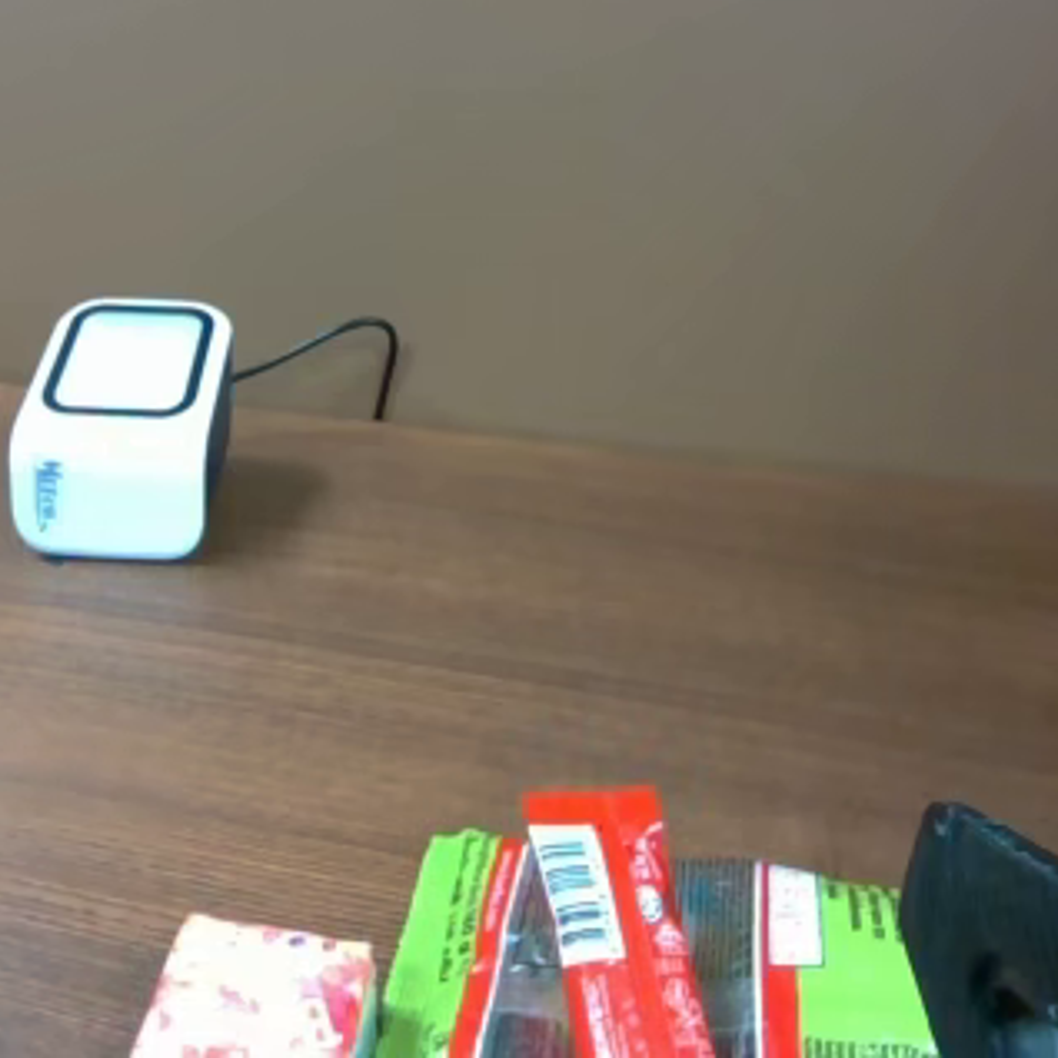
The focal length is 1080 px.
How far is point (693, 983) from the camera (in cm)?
23.5
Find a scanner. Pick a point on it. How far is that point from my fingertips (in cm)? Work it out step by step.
Where the fingertips would meet: at (383, 852), depth ≈ 9.5 cm
Scanner: at (124, 430), depth ≈ 48.1 cm
Forward = object depth − fingertip depth = 48.1 − 9.5 = 38.6 cm
Right of the fingertips ≈ -11.6 cm
Down from the fingertips ≈ -4.6 cm
Straight-line distance = √(forward² + right² + down²) = √(38.6² + (-11.6)² + (-4.6)²) = 40.6 cm
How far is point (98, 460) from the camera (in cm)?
47.8
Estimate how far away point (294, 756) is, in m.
0.379
